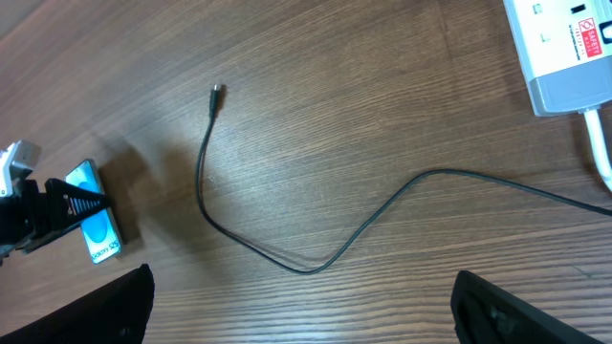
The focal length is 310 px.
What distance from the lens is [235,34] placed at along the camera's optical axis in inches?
14.47

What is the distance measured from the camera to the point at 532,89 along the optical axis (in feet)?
0.809

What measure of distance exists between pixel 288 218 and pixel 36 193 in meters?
0.289

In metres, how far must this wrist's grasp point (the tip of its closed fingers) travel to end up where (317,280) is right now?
0.261

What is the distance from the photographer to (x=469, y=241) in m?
0.281

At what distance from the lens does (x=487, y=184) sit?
0.273m

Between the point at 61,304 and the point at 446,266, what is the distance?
61.7 centimetres

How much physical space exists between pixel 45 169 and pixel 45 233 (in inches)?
9.91

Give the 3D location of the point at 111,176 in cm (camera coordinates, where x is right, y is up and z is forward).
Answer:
(-28.9, -0.8, 46.4)

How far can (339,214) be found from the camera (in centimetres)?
32.7

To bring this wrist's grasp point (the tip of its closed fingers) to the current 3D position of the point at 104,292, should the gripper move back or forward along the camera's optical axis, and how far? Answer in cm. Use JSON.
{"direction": "back", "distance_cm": 2.1}

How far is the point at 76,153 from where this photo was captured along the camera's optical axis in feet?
1.621

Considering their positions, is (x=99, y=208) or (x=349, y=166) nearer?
(x=349, y=166)

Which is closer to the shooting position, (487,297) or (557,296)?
(487,297)

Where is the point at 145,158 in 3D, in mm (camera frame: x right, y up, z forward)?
(-221, 18, 434)

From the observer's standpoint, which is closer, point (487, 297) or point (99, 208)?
point (487, 297)

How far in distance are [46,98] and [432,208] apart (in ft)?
2.041

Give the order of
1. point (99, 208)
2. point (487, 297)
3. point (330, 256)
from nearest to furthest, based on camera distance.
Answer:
point (487, 297)
point (330, 256)
point (99, 208)

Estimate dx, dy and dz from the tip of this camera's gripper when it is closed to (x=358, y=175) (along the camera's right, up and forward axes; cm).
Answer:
(5.7, 3.1, 22.3)

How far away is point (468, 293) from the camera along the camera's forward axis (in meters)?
0.086

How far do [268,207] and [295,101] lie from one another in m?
0.125

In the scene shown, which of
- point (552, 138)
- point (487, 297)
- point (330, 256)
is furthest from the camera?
point (330, 256)

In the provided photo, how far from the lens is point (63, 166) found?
0.509m

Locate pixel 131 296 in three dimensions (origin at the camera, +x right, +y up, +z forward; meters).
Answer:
(-0.046, -0.034, 0.083)

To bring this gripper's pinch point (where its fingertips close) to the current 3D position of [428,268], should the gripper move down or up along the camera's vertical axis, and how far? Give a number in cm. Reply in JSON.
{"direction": "down", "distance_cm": 5.9}

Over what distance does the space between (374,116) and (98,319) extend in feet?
0.920

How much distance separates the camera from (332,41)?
32.2cm
